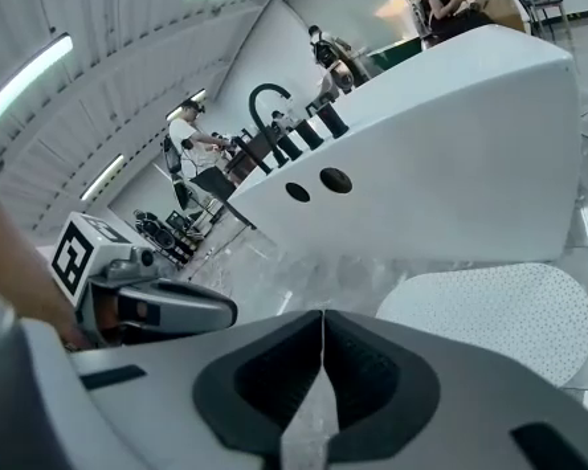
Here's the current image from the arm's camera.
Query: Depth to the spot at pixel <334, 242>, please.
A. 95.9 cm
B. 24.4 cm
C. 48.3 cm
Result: A
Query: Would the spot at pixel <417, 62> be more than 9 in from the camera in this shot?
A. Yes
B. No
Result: A
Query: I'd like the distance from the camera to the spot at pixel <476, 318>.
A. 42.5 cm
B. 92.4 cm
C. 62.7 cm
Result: A
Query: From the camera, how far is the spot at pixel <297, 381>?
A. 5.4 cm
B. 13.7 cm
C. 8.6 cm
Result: C
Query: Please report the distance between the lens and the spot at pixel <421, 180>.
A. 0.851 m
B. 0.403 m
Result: B
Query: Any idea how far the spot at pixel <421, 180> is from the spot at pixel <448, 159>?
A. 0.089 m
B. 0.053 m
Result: A
